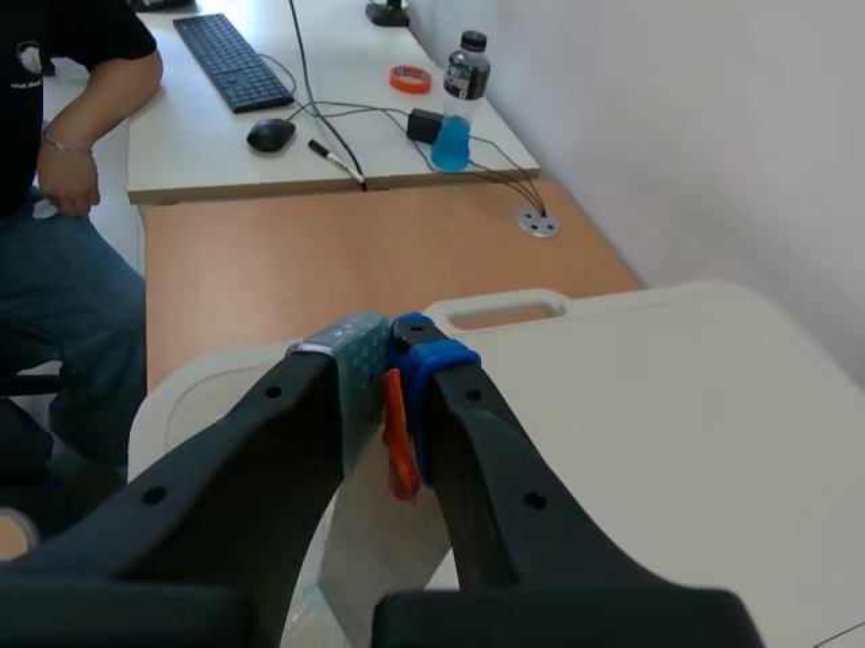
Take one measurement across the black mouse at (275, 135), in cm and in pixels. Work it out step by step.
Real span ≈ 7.2 cm
Edge pixels: (248, 135), (292, 135)
Span in pixels = 292 − 248 = 44 px
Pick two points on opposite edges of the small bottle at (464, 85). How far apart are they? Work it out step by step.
Real span ≈ 22.5 cm
Edge pixels: (445, 171), (477, 31)
Span in pixels = √((477 − 445)² + (171 − 31)²) = 144 px
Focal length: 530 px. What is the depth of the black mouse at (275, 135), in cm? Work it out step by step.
Depth = focal length × real span ÷ span in pixels = 530 × 7.2 ÷ 44 = 86.7 cm
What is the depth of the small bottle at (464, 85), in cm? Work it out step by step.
Depth = focal length × real span ÷ span in pixels = 530 × 22.5 ÷ 144 = 82.8 cm
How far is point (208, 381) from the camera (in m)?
0.34
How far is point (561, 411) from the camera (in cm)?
37.0
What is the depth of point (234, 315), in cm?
66.3
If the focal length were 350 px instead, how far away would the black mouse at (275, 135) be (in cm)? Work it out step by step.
Depth = focal length × real span ÷ span in pixels = 350 × 7.2 ÷ 44 = 57.3 cm
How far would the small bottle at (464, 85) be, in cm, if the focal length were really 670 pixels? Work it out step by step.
Depth = focal length × real span ÷ span in pixels = 670 × 22.5 ÷ 144 = 104.7 cm
